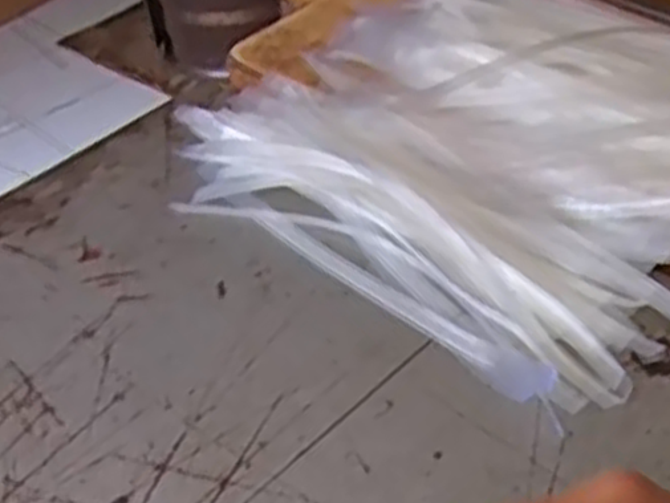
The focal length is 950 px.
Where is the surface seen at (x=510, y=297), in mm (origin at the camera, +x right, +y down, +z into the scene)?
(71, 19, 380)

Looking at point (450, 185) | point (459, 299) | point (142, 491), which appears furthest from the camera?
point (450, 185)

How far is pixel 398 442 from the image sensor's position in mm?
345

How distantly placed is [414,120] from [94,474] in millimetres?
228

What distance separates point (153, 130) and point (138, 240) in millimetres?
99

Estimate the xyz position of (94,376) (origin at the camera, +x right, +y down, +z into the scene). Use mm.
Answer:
(-98, 52, 400)

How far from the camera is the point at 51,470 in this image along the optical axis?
36.5 centimetres

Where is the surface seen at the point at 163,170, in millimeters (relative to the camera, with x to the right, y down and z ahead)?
(-89, -42, 515)

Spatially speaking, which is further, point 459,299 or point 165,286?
point 165,286

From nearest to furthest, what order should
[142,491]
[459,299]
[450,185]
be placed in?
[142,491]
[459,299]
[450,185]

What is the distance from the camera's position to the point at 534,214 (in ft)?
1.359

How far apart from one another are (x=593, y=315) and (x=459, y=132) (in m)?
0.132

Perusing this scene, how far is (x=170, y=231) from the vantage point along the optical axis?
469 millimetres

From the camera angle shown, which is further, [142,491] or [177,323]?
[177,323]

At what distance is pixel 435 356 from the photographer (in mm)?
376

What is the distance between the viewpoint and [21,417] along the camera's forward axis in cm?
38.9

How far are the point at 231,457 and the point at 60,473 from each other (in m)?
0.065

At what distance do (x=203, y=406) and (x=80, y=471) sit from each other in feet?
0.167

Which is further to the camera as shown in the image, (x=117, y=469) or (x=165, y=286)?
(x=165, y=286)

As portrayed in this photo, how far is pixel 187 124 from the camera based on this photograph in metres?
0.522

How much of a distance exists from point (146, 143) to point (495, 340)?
0.254m

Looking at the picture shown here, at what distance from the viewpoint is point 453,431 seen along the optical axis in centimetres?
34.3

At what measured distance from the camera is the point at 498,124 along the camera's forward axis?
459 millimetres
